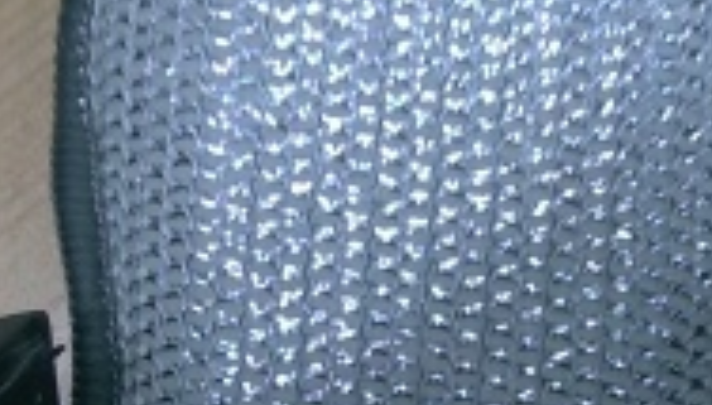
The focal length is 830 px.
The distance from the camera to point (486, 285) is 8.4 centimeters.
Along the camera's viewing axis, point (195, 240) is 8.4 centimeters out.
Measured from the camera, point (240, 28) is 8.7 centimeters away.
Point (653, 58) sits 10.2 centimeters from the camera.
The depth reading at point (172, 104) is 8.6 centimeters.
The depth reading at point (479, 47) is 8.7 centimeters.
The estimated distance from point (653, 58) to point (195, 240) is 5.9 centimeters.
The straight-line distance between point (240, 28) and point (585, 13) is 3.6 centimeters.
